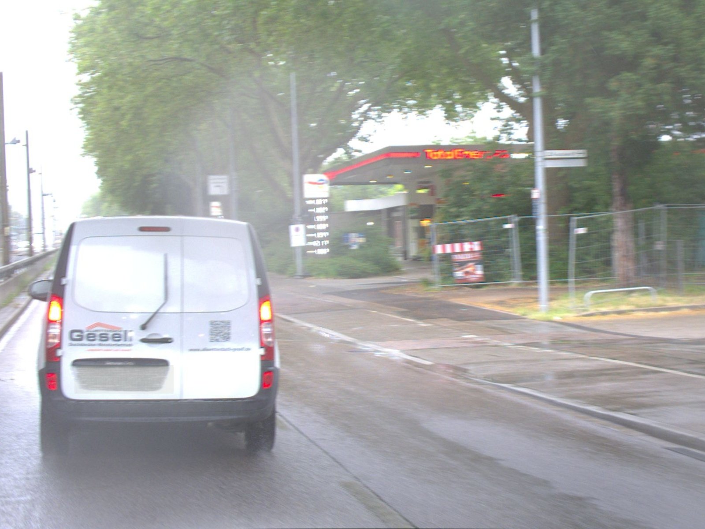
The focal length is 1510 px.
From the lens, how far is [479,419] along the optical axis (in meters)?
14.1

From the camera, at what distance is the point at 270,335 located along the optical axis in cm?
1051

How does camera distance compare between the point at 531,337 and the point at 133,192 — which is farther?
the point at 531,337

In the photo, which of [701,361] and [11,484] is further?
[701,361]

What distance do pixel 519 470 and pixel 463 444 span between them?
4.89 feet

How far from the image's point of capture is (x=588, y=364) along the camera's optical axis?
64.5 feet

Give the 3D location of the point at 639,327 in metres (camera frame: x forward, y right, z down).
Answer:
(27.77, 5.28, 1.16)

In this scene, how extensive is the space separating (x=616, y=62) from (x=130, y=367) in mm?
21845

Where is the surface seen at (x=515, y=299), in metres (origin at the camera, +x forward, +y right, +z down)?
(36.39, 3.94, 0.85)

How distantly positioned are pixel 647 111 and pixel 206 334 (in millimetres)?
20251

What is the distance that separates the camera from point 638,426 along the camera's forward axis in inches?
523

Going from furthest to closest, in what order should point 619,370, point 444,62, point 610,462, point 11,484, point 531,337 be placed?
point 444,62 > point 531,337 > point 619,370 > point 610,462 > point 11,484

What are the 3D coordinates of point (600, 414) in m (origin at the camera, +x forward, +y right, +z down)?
(14.22, 2.34, 1.40)

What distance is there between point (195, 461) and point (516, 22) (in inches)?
968

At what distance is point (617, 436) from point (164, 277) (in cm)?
467

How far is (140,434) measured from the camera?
403 inches

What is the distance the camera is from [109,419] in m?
10.3

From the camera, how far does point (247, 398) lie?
10.4 m

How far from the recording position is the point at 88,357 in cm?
1028

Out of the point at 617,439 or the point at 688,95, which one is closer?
the point at 617,439

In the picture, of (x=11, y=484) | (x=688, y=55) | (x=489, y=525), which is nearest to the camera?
(x=489, y=525)

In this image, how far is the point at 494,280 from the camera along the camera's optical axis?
4248 centimetres

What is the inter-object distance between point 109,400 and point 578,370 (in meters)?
10.0
